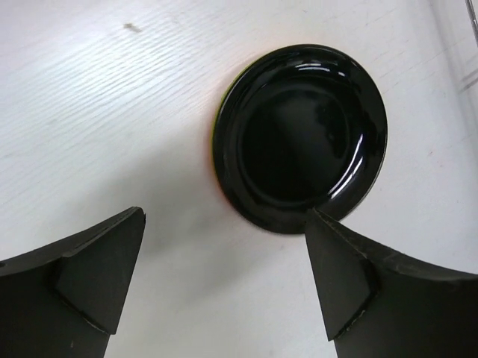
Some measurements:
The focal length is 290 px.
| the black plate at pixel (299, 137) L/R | Right |
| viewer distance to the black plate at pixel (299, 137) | 24.0 centimetres |
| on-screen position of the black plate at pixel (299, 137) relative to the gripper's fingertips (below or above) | Above |
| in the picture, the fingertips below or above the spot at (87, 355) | Above |
